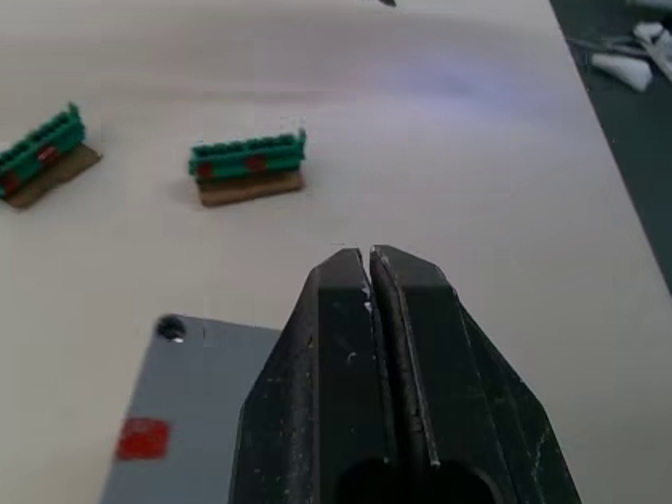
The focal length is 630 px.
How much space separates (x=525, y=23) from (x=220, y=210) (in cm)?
21.5

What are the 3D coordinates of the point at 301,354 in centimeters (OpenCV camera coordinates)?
(-0.4, 1.1, 6.9)

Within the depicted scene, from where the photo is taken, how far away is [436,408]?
0.204 ft

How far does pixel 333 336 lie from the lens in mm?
69

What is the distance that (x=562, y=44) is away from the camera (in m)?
0.339

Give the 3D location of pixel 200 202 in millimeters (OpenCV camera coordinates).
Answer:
(-53, -19, 242)

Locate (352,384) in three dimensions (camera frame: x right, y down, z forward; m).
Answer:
(0.002, 0.013, 0.064)

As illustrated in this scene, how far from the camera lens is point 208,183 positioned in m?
0.241

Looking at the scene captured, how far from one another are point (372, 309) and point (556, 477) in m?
0.026

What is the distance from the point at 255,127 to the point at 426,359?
217 millimetres

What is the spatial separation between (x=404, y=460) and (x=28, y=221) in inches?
8.11

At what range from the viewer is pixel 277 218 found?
0.242 metres

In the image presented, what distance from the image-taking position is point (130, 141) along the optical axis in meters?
0.256

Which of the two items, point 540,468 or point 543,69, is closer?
point 540,468

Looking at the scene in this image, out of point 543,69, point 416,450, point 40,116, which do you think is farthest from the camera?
point 543,69

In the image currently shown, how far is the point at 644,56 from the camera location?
56.71 inches

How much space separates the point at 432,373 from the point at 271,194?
0.189 m

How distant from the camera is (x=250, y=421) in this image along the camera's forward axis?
2.67 inches

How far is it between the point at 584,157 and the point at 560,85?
0.051m

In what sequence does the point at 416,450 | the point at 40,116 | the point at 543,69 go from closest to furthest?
the point at 416,450
the point at 40,116
the point at 543,69

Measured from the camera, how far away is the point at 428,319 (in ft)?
0.234

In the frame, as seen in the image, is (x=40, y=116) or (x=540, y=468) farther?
(x=40, y=116)
